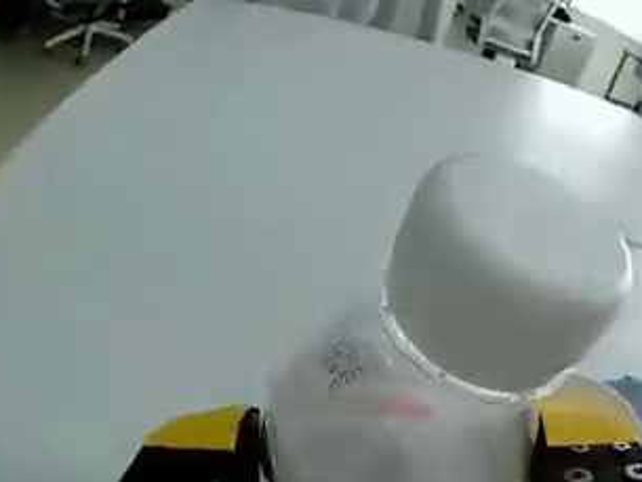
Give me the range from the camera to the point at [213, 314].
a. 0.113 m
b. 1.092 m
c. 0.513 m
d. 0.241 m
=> d
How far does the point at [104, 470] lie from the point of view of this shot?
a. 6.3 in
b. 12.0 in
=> a
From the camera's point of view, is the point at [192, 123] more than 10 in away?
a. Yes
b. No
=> a
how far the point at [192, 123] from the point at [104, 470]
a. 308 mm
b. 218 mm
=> a
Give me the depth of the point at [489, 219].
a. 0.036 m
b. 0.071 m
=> b
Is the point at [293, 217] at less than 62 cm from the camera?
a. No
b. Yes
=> b
